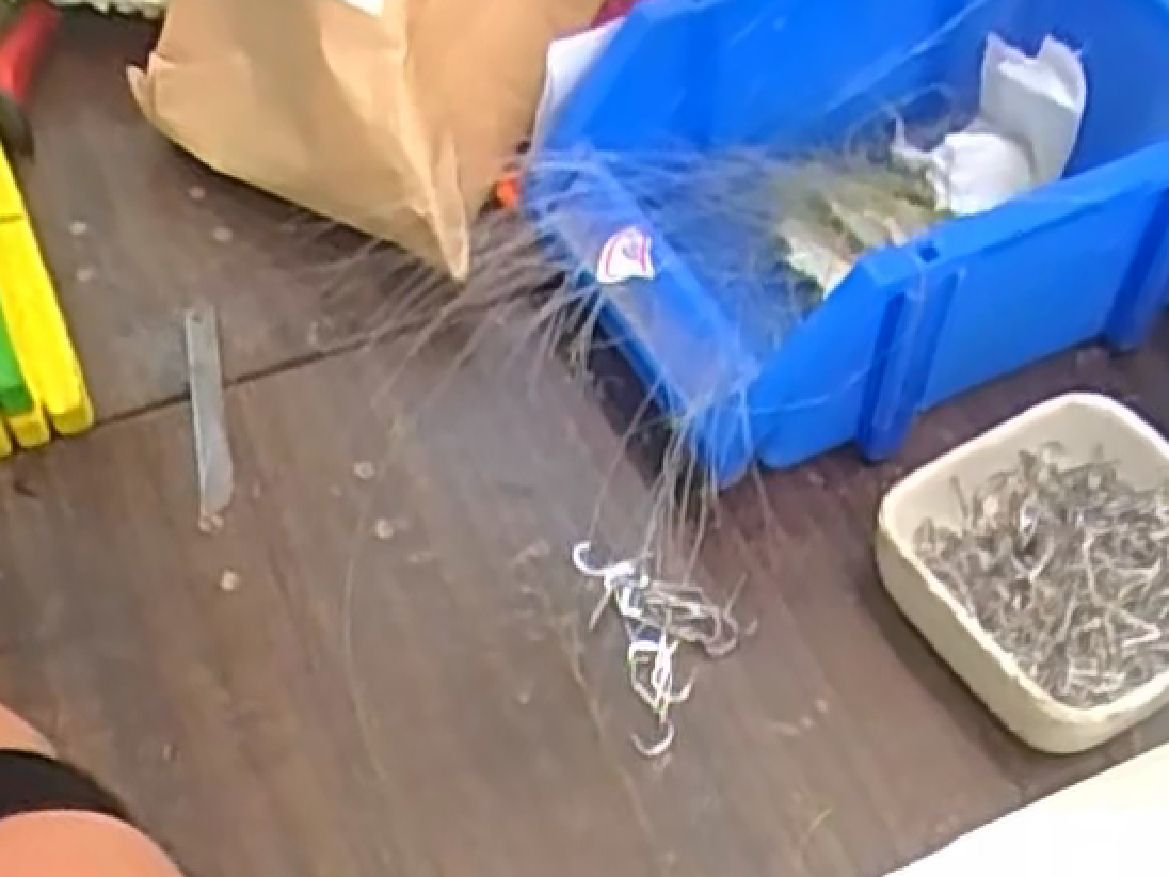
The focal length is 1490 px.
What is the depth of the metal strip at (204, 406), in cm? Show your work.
Endpoints: (200, 306), (218, 526)
True size: about 6.3 cm
Size in pixels = sqrt((218 - 200)^2 + (526 - 306)^2) = 221 px
Depth = focal length * true size / size in pixels = 1490 * 6.3 / 221 = 42.5 cm
